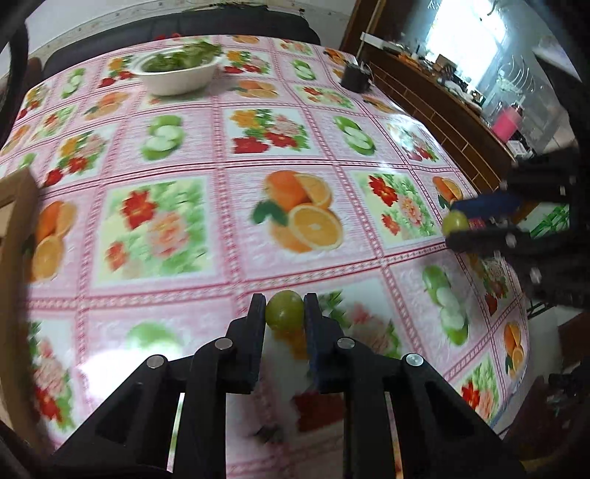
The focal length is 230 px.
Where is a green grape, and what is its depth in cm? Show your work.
Location: (285, 306)
Endpoints: (284, 290), (284, 331)
Span in pixels = 331 - 290 = 41 px
Physical span ≈ 2.2 cm
Depth = focal length * physical span / span in pixels = 230 * 2.2 / 41 = 12.3 cm
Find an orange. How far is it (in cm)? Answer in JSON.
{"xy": [318, 192], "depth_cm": 21.0}
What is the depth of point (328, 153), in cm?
24.5
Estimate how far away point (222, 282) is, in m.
0.148
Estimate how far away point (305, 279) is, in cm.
16.2
